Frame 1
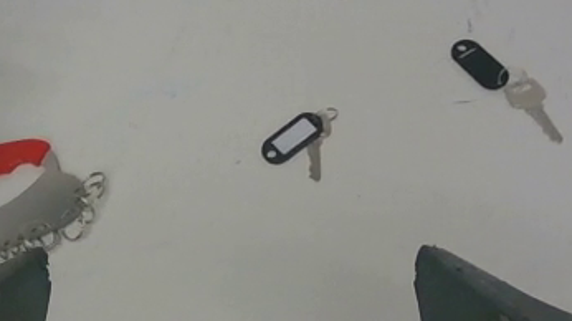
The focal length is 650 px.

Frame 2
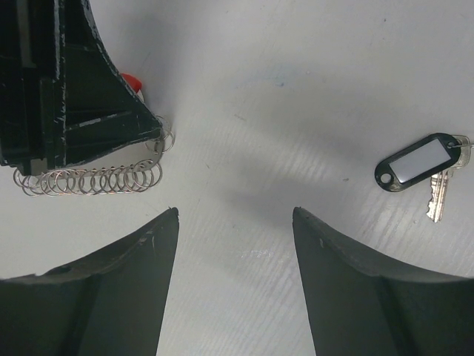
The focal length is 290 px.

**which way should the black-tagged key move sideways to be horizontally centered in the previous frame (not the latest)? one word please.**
left

